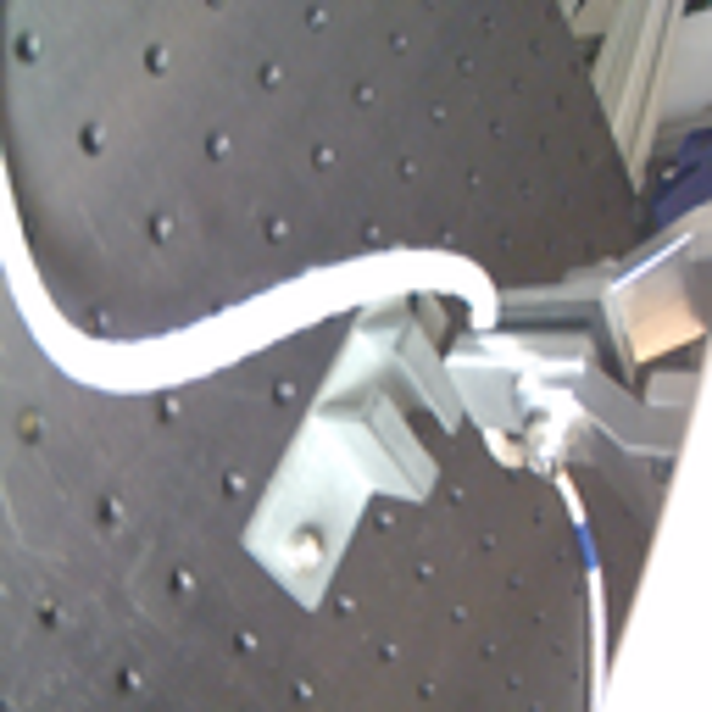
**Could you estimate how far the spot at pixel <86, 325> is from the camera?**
5.4 inches

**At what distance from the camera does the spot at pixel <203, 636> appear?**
6.0 inches

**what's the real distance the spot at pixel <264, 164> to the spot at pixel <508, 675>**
7.3 inches

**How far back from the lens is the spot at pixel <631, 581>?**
11.9 inches

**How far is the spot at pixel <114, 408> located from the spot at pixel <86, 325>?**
0.7 inches

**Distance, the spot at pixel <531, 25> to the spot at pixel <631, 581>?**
9.0 inches

